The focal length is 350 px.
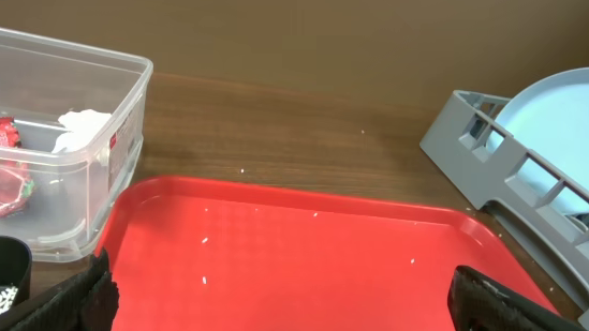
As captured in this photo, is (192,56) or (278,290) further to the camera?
(192,56)

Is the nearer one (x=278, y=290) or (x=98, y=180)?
(x=98, y=180)

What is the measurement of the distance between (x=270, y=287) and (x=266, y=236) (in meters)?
0.057

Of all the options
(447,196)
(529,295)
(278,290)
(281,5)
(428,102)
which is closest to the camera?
(278,290)

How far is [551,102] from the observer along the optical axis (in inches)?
17.68

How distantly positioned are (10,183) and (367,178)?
377mm

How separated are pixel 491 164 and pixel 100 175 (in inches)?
17.55

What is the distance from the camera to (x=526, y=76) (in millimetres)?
750

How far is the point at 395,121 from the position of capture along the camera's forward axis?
64.8 centimetres

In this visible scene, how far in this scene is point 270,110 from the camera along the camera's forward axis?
0.554 meters

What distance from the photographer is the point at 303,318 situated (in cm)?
27.2

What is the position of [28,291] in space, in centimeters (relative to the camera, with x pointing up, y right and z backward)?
(-8.3, -17.4, -22.1)

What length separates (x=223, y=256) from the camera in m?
0.300

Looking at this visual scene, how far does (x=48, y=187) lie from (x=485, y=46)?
0.749m

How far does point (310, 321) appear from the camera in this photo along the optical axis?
271mm

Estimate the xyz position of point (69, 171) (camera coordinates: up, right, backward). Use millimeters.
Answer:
(-4, -140, -210)

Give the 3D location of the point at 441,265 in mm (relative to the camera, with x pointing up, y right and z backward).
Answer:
(-103, 151, -363)

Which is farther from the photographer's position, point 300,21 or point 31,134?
point 300,21

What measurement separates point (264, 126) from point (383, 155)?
0.185 meters

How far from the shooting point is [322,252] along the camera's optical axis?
0.335m

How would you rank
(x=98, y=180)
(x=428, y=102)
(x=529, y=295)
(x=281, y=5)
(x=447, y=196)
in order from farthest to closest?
(x=428, y=102)
(x=281, y=5)
(x=447, y=196)
(x=529, y=295)
(x=98, y=180)

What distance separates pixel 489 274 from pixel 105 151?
383mm

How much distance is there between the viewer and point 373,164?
0.502 meters
